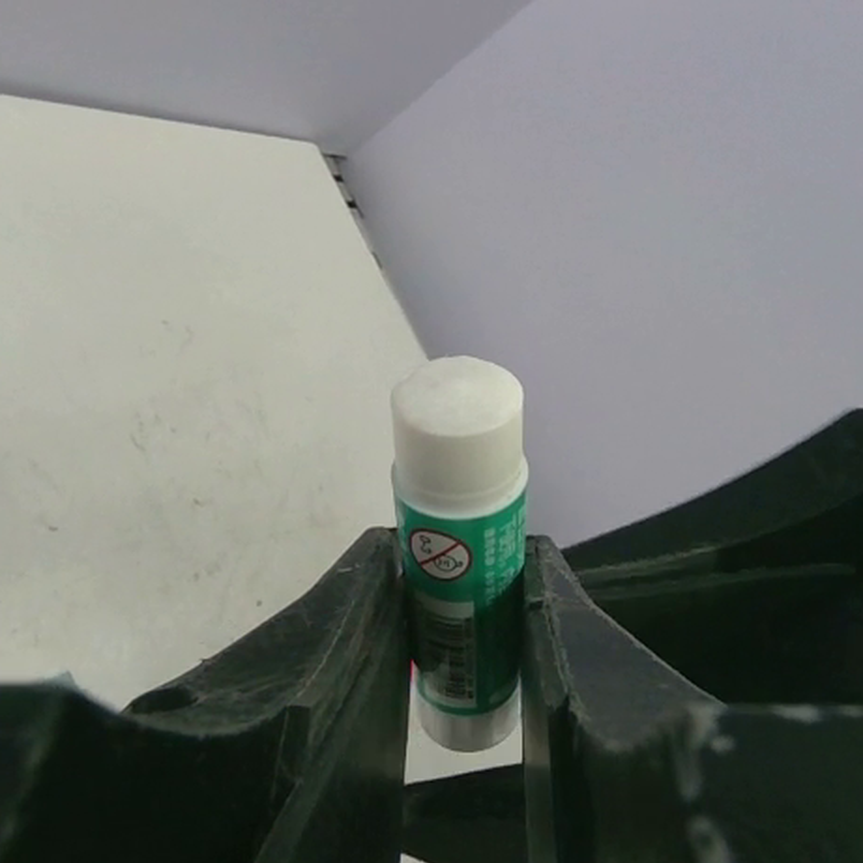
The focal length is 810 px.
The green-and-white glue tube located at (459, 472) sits 10.6 centimetres from the camera.
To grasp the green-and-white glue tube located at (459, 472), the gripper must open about 1.8 centimetres.
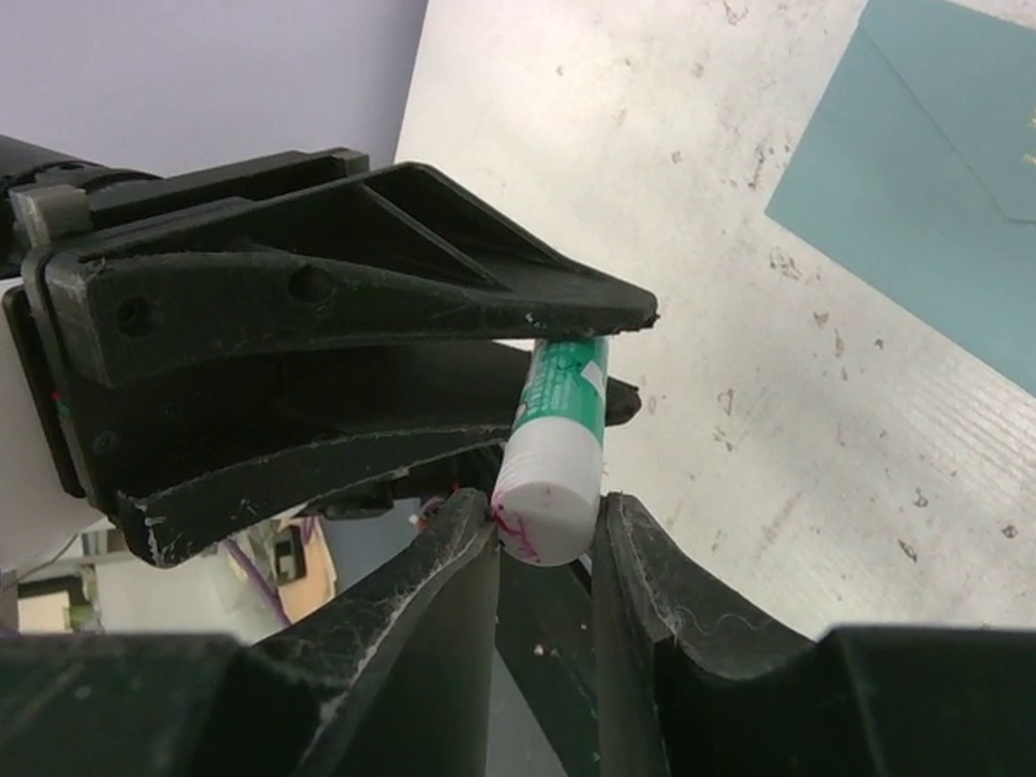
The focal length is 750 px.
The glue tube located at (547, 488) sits 13.3 centimetres from the camera.
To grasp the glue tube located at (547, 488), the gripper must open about 1.9 centimetres.
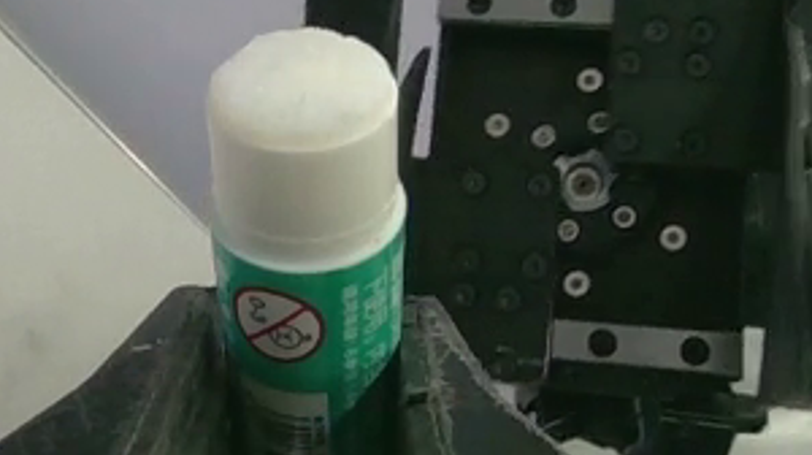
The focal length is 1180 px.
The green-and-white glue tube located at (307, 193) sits 10.6 centimetres from the camera.
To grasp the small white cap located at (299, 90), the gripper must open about 1.7 centimetres.
